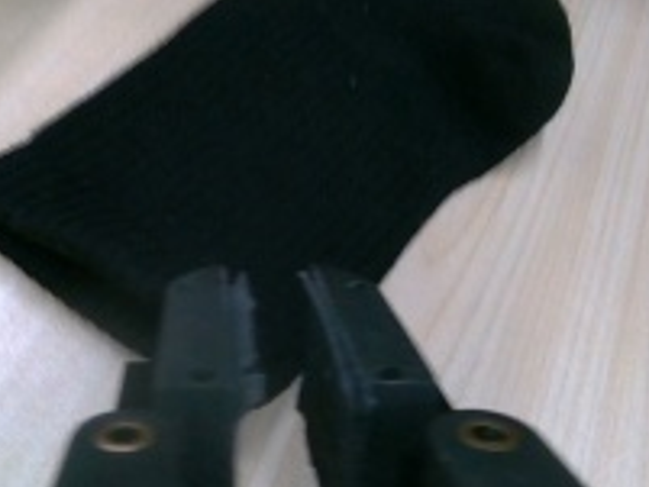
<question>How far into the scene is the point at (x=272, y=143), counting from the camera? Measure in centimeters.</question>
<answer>15.7</answer>
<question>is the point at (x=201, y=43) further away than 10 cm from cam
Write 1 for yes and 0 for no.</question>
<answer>1</answer>
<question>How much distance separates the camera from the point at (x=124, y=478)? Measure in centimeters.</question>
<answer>6.1</answer>
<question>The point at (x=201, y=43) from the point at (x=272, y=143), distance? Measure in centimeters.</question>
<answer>3.3</answer>
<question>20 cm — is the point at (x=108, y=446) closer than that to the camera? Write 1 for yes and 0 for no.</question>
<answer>1</answer>
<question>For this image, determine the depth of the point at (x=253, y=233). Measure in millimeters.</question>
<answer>136</answer>
